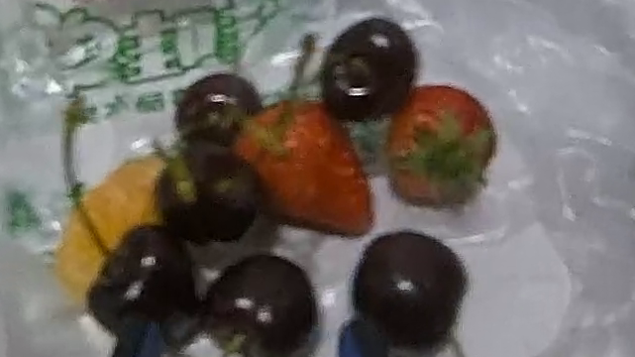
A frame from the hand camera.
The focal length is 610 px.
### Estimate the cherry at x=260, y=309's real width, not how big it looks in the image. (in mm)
approx. 26mm

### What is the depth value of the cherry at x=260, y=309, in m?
approx. 0.129m

